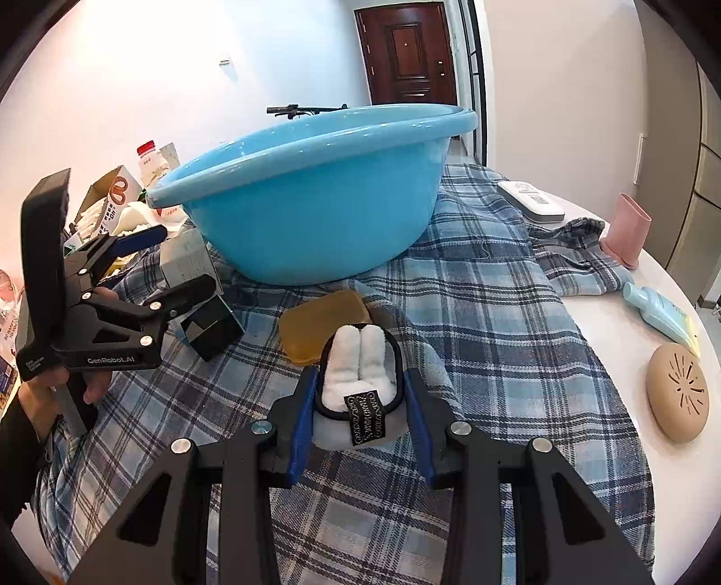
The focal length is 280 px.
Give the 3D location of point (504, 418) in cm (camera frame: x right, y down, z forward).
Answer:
(7.9, 6.2, 12.7)

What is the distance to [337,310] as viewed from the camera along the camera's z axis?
0.180 meters

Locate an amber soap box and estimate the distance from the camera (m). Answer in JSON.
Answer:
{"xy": [321, 326], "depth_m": 0.174}

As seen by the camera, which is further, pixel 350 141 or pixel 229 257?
pixel 229 257

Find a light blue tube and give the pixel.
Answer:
(662,315)

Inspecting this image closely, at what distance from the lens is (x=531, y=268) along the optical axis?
0.189 metres

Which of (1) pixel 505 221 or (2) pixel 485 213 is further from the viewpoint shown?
(2) pixel 485 213

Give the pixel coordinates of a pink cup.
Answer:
[626, 230]

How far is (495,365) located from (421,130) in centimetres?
13.9

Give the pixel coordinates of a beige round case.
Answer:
[678, 398]

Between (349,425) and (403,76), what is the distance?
4.085 meters

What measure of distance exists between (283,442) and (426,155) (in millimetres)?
170

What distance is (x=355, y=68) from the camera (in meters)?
2.415

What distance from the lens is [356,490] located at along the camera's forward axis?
11.4 cm

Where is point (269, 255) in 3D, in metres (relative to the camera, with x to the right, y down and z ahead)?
(-0.063, -0.033, 0.183)

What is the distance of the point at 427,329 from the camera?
0.574 feet

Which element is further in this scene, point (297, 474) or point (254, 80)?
point (254, 80)

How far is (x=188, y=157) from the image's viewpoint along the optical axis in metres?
0.869

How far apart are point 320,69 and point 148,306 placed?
100.81 inches

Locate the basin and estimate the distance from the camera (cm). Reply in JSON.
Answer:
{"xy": [315, 225], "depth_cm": 16.2}

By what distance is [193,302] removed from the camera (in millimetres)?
159

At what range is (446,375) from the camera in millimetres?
139
